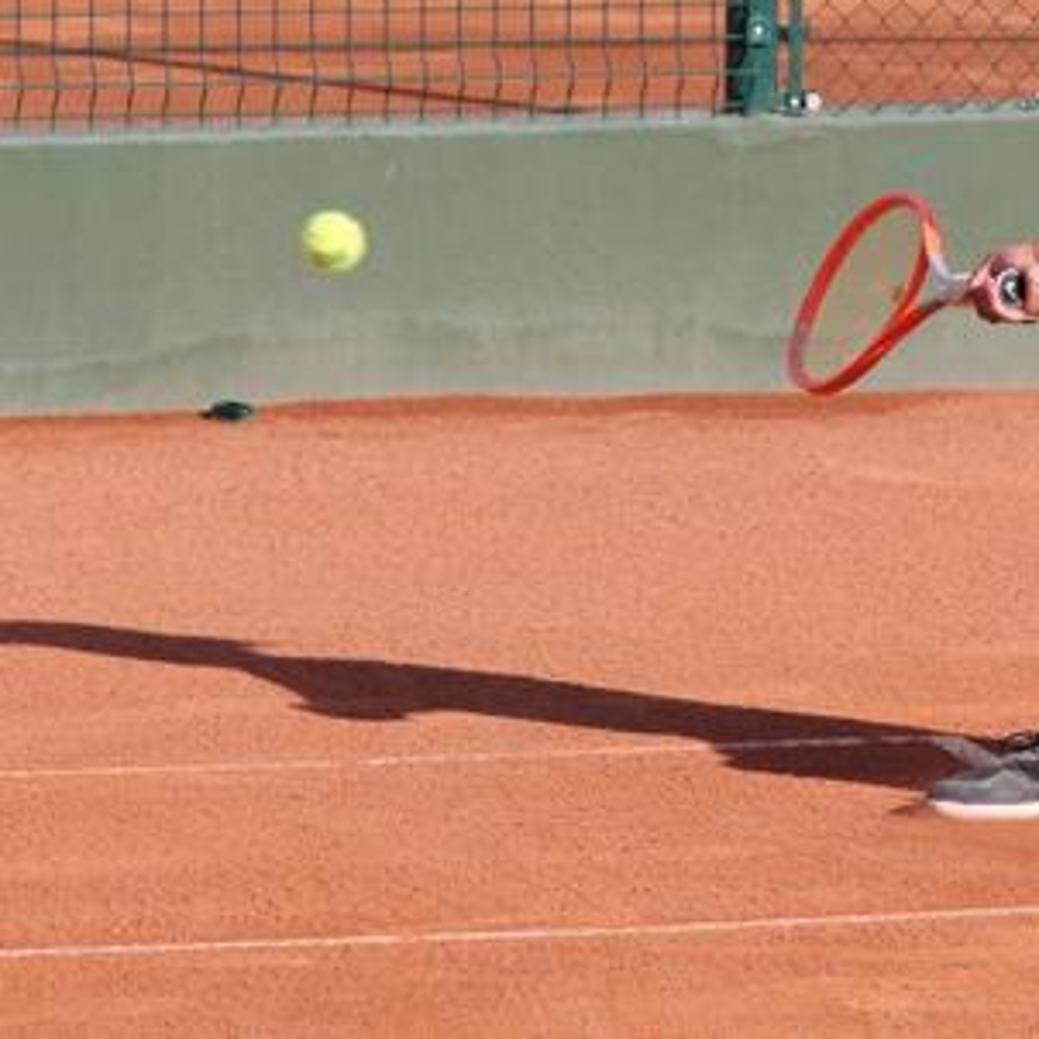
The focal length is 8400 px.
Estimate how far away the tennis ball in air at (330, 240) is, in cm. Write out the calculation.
Edges: (299, 240), (369, 240)
True size ≈ 16.2 cm
Apparent size = 369 - 299 = 70 px
Depth = focal length * true size / apparent size = 8400 * 16.2 / 70 = 1944.0 cm
